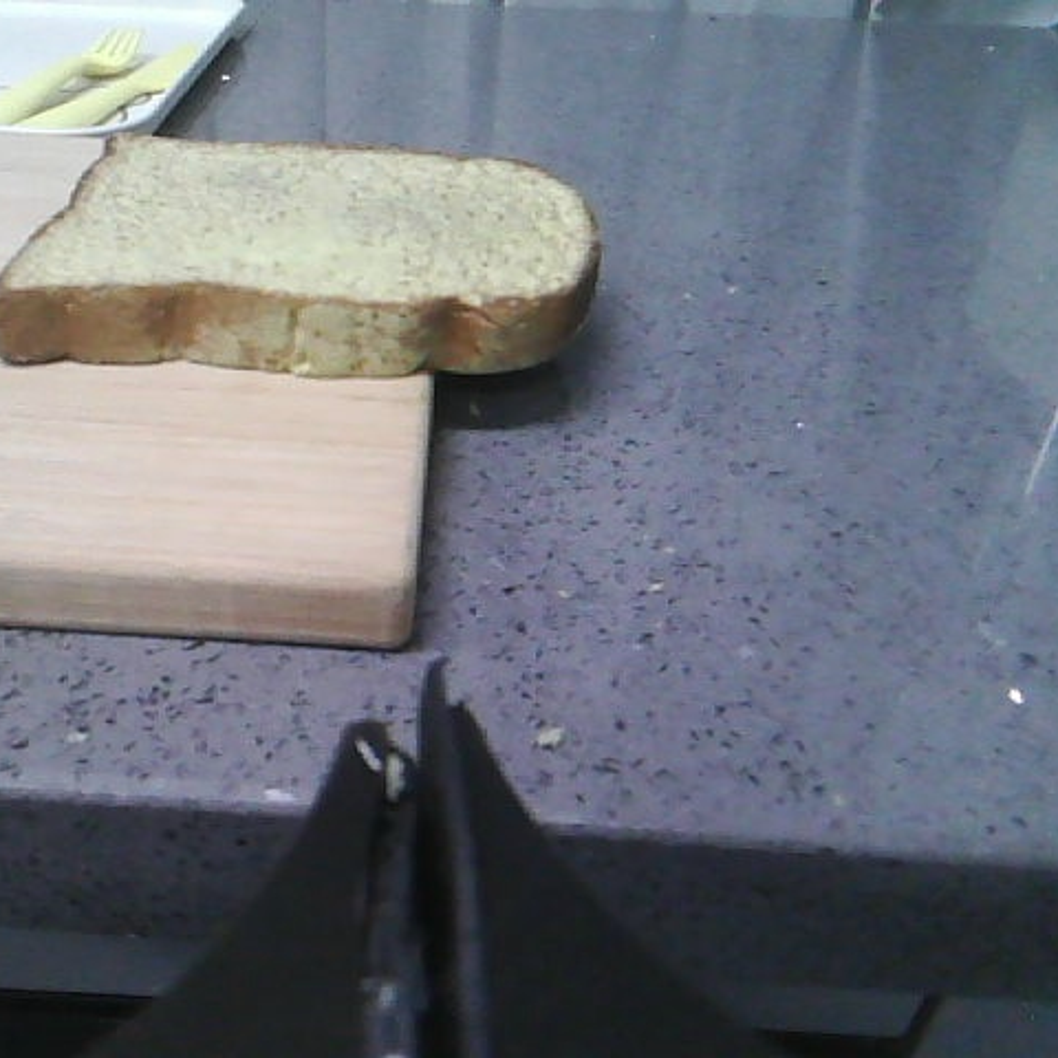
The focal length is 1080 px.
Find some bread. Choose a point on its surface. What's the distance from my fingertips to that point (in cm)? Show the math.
Where the fingertips would meet: at (419, 801), depth ≈ 11.7 cm
Bread: at (307, 258), depth ≈ 26.9 cm
Ahead = object depth - fingertip depth = 26.9 - 11.7 = 15.2 cm
Right of the fingertips ≈ -2.4 cm
Down from the fingertips ≈ -9.3 cm
Distance = √(ahead² + right² + down²) = √(15.2² + (-2.4)² + (-9.3)²) = 18.0 cm
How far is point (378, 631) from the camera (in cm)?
19.8
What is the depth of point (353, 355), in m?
0.252
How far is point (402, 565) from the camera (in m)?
0.198
